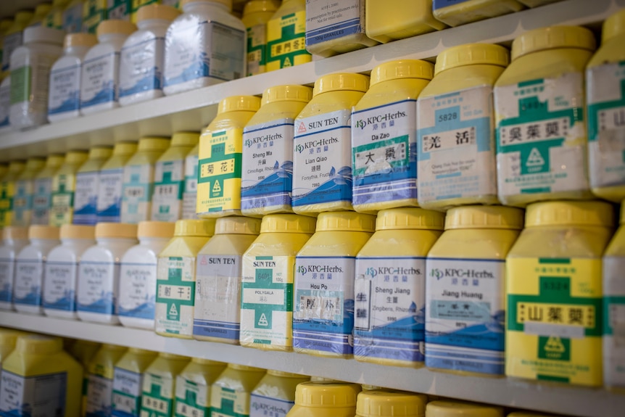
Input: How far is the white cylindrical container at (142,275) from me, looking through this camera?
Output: 86.4 centimetres.
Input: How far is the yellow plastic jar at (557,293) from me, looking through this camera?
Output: 55.7 centimetres.
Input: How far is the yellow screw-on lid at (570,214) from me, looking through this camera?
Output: 56.9 centimetres.
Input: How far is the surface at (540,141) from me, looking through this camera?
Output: 57.3 centimetres.
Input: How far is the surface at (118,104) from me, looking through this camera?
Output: 94.0 centimetres.
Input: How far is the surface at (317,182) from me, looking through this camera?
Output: 68.4 centimetres.
